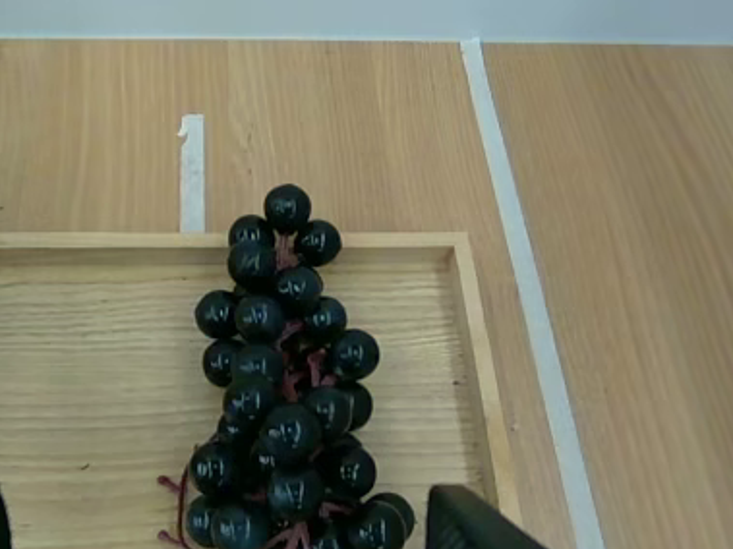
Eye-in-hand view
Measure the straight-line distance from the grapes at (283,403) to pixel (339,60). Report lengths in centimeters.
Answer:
24.3 cm or so.
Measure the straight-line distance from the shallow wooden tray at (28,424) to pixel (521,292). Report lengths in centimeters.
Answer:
23.6 cm or so.
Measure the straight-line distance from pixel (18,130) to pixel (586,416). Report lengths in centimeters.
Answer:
31.9 cm or so.
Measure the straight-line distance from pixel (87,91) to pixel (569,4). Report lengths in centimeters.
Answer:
27.9 cm or so.
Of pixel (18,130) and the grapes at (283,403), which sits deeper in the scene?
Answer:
It's pixel (18,130).
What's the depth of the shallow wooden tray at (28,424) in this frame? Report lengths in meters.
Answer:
Depth: 0.301 m.
